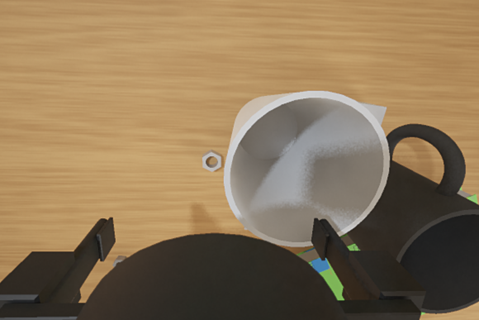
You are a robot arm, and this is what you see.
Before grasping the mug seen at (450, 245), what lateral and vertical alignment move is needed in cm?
right by 17.2 cm and down by 4.2 cm
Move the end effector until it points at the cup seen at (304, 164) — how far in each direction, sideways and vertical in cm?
right by 6.9 cm and up by 1.1 cm
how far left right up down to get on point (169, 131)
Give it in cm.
left by 4.0 cm and up by 3.0 cm
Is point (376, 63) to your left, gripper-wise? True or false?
false
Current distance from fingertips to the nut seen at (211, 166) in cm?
roughly 10.1 cm
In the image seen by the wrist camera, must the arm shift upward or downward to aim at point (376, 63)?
up
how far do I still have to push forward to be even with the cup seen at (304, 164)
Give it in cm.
roughly 6.9 cm
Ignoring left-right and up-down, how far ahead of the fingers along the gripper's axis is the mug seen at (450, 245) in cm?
roughly 3.7 cm
